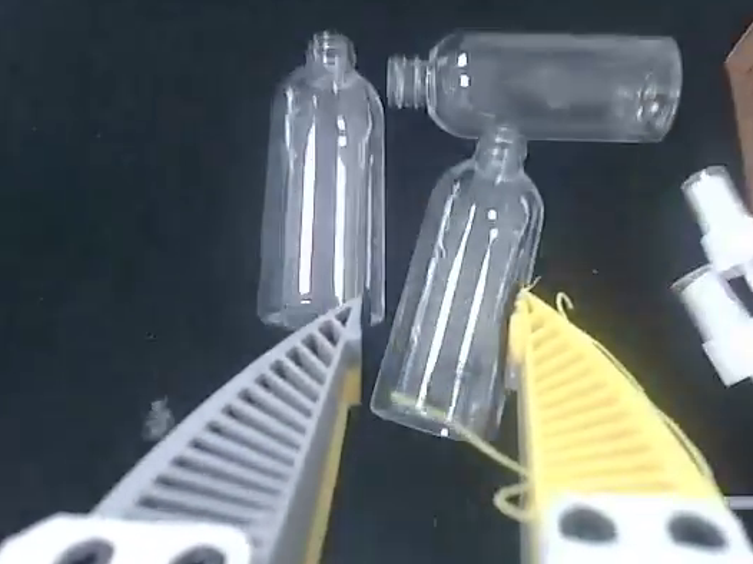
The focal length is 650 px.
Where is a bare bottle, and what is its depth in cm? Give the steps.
Location: (322, 231)
Opposite edges: (266, 181), (382, 181)
Size in the image = 382 - 266 = 116 px
Physical size ≈ 4.2 cm
Depth = focal length · physical size / size in the image = 650 · 4.2 / 116 = 23.5 cm
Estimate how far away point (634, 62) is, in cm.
25.3
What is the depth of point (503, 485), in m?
0.224
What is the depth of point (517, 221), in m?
0.235
